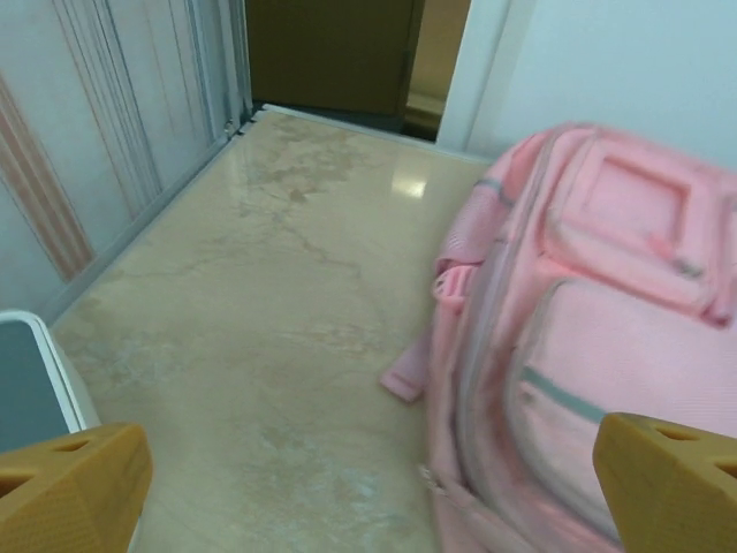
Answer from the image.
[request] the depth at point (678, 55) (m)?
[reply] 0.421 m
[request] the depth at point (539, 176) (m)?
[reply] 0.350 m
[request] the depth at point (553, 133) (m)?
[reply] 0.382 m
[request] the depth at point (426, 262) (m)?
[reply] 0.365 m
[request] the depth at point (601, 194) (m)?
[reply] 0.345 m
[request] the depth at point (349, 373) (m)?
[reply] 0.287 m
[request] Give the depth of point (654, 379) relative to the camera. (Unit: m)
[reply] 0.228 m
